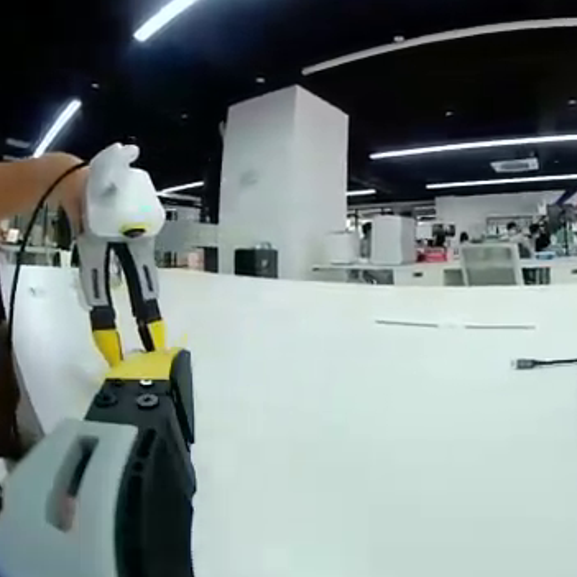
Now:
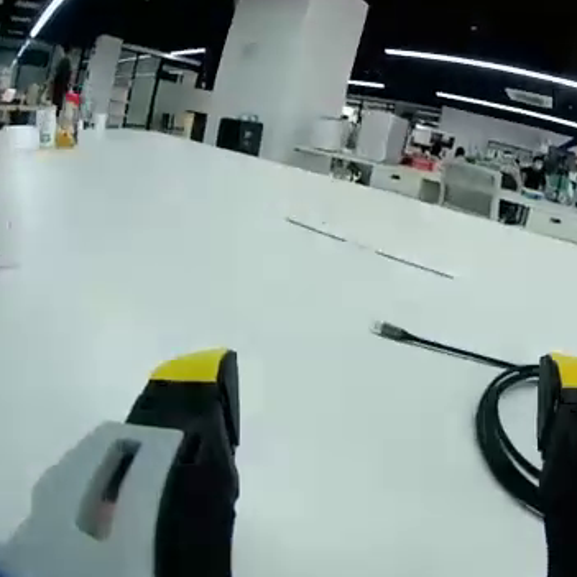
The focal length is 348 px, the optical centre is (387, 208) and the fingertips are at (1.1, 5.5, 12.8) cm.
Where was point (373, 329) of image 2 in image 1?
[511, 365]
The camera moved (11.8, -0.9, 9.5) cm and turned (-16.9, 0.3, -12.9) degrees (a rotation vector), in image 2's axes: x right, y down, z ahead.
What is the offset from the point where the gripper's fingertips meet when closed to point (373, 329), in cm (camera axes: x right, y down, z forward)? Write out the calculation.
Match in image 1: (511, 365)
Lens distortion: too large to triangulate
Estimated depth ≈ 29.5 cm
Right of the camera ≈ -1.2 cm
Down from the camera ≈ 10.8 cm
Offset = (right, down, depth) − fingertips = (-1.2, 10.8, 29.5) − (1.1, 5.5, 12.8) = (-2.3, 5.3, 16.7) cm
Would the fingertips close on that exact spot? no
